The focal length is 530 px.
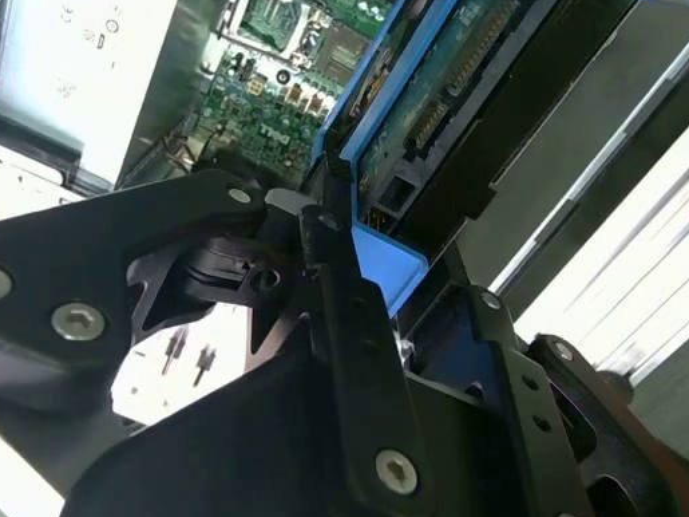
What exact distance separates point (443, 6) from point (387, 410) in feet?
0.343

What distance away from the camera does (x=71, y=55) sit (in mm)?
279

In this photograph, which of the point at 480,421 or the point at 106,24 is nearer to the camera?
the point at 480,421

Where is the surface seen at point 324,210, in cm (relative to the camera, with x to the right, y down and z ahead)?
(-0.4, -1.0, 11.7)

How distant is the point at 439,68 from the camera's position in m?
0.123

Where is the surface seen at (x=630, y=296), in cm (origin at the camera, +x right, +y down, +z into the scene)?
(29.0, 3.9, 53.5)

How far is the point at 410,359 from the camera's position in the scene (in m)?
0.128

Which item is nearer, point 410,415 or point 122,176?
point 410,415

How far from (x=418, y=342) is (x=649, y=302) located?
504 millimetres

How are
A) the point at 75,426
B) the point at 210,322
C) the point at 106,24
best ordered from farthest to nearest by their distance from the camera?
1. the point at 210,322
2. the point at 106,24
3. the point at 75,426

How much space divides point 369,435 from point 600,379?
0.227 feet

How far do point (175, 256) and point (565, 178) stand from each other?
0.270m

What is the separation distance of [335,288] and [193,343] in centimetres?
52.8

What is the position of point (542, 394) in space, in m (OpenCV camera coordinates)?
(0.034, 0.023, 0.092)

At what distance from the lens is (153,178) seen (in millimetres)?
390

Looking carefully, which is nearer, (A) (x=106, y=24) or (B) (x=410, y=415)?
(B) (x=410, y=415)

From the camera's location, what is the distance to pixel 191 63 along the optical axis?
371mm

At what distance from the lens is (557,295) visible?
0.538 meters

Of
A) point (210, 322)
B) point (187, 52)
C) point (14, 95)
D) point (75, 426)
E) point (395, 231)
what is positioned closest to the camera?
point (75, 426)

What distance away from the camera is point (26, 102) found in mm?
294

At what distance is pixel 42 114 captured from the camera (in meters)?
0.298

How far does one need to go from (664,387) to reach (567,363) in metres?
1.959

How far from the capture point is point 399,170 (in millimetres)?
127
